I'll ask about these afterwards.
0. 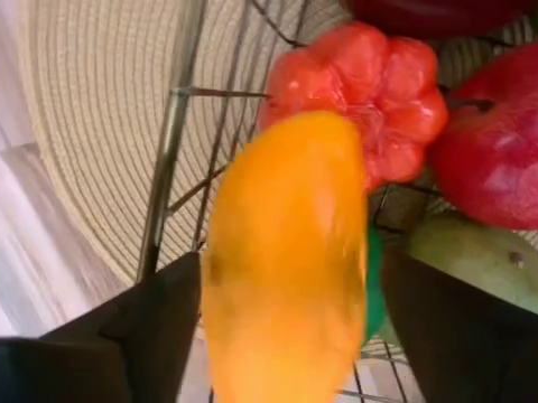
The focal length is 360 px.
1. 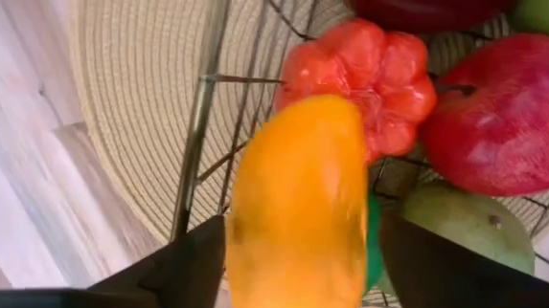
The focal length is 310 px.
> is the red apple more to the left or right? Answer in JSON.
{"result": "right"}
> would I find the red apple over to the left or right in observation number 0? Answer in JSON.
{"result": "right"}
